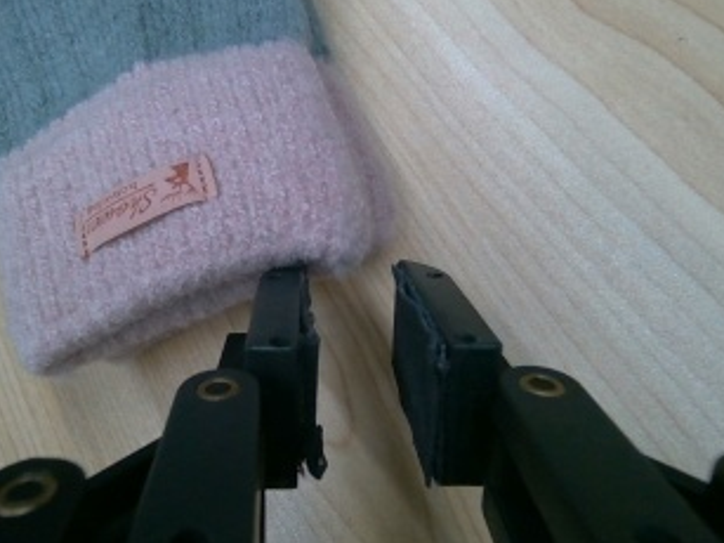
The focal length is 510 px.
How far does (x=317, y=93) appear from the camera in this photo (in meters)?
0.12

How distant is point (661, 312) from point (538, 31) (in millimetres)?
75

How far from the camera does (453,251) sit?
123 mm

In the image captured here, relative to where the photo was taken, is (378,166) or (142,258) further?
(378,166)

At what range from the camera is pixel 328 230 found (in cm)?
10.6

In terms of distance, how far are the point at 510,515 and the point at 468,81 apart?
0.338ft

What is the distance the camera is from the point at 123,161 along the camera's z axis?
11.3 centimetres

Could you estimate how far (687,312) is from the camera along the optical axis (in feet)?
0.38

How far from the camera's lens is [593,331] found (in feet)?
0.38

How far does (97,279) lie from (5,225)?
0.03m

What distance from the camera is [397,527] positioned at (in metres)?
0.11

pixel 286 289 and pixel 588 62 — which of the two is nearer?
pixel 286 289

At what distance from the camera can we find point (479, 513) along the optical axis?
0.11 metres

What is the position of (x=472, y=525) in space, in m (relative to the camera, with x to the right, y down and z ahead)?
(0.023, 0.053, 0.110)

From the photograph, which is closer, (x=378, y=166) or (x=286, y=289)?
(x=286, y=289)

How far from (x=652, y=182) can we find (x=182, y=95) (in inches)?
4.39

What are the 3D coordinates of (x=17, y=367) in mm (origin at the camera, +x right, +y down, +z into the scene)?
(-91, 25, 126)

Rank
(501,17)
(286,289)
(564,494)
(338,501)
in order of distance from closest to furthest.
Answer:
1. (564,494)
2. (286,289)
3. (338,501)
4. (501,17)

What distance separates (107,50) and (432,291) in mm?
107

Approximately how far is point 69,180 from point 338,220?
6.4 cm

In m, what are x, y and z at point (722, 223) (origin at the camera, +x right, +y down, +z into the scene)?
(0.079, -0.011, 0.121)

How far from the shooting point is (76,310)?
0.10 m

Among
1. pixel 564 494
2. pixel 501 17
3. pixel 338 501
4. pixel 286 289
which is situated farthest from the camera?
pixel 501 17
